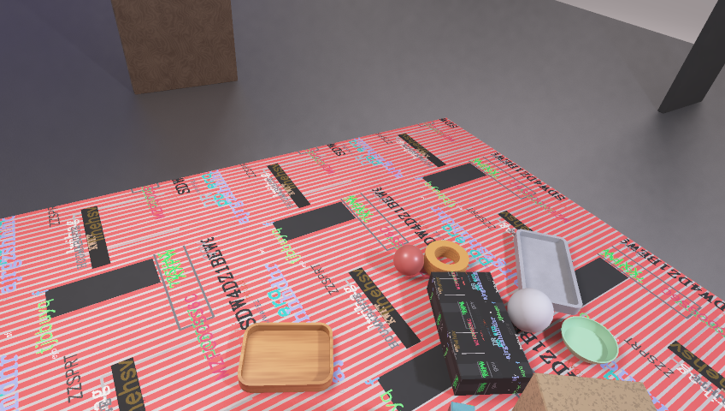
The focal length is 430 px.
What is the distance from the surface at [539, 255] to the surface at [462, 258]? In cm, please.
12 centimeters
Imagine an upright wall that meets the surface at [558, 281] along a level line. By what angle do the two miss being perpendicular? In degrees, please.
0°
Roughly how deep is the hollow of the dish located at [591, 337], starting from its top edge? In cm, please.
1 centimeter
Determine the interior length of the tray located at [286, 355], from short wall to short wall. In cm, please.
8 centimeters
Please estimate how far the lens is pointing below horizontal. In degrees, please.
38°
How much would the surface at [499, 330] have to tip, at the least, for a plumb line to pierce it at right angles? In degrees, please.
0°
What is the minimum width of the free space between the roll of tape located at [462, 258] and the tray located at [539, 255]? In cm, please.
7 centimeters
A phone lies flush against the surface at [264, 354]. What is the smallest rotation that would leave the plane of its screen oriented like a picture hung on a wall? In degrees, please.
90°
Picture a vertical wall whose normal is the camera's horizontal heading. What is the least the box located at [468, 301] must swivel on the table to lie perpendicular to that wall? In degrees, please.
9°
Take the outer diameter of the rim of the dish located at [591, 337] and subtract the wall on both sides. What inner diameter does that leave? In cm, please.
6 centimeters
